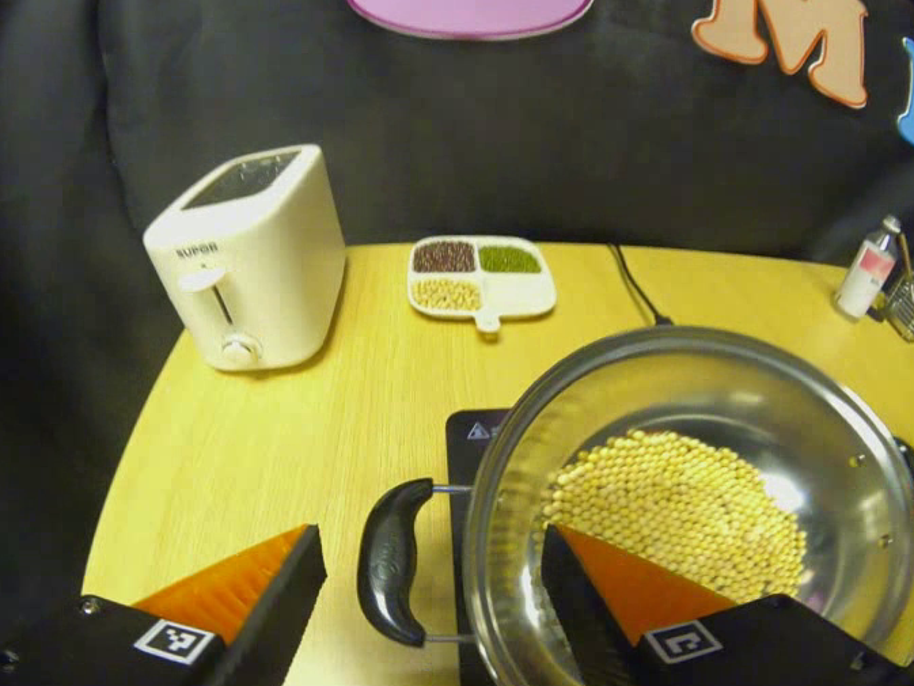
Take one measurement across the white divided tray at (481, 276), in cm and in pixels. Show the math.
Actual size ≈ 15.3 cm
Edges: (408, 285), (556, 285)
Size in the image = 556 − 408 = 148 px
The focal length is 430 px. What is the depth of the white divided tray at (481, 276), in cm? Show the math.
Depth = focal length × actual size / size in the image = 430 × 15.3 / 148 = 44.5 cm
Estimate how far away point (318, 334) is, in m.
0.36
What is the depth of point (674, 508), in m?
0.20
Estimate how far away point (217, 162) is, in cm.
41.6
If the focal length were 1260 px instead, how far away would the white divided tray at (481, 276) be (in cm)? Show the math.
Depth = focal length × actual size / size in the image = 1260 × 15.3 / 148 = 130.3 cm
